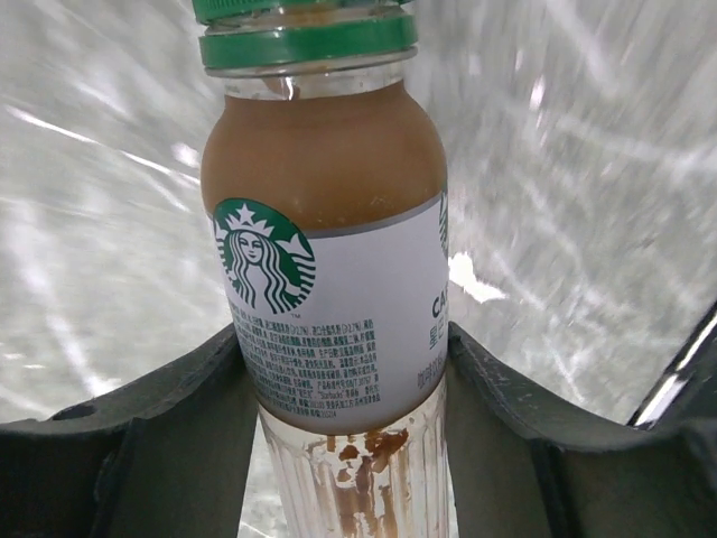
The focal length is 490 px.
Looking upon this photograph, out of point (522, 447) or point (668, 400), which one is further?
point (668, 400)

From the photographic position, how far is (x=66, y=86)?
0.183 m

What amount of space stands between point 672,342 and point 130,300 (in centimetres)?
26.5

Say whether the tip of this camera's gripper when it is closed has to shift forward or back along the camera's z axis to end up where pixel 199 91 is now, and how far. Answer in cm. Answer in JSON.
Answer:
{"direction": "forward", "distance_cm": 3.7}

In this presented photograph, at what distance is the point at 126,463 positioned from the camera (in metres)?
0.061

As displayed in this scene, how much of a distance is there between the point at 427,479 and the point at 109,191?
0.164 m

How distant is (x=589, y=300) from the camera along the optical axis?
0.753 feet

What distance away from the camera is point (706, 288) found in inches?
9.07

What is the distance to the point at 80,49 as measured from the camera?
17.9 cm

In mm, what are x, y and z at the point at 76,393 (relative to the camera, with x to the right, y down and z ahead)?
(-134, 60, 233)

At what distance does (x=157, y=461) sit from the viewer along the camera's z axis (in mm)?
70

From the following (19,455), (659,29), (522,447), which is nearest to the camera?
(19,455)

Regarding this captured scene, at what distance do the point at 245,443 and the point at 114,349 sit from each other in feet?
0.444

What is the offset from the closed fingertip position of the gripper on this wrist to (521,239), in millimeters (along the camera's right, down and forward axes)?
(74, -32, 66)

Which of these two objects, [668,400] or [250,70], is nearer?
[250,70]

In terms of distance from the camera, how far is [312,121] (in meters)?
0.082

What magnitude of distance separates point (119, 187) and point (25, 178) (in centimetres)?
3.6

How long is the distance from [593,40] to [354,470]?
0.181 meters

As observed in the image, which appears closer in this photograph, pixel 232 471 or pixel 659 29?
pixel 232 471

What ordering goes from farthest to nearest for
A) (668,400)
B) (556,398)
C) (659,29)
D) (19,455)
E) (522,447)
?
1. (668,400)
2. (659,29)
3. (556,398)
4. (522,447)
5. (19,455)

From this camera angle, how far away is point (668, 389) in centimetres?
25.1

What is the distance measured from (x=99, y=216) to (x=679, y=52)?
0.246 metres

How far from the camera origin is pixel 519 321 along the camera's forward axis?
0.232 metres

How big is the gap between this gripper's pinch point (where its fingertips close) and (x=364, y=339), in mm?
54

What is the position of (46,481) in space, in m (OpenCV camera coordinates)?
(-0.032, 0.022, 0.050)

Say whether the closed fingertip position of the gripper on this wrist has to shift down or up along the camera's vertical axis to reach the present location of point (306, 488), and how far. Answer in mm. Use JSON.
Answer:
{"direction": "down", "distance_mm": 36}

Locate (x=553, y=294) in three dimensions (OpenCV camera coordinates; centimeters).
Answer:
(9.3, 1.2, 22.7)
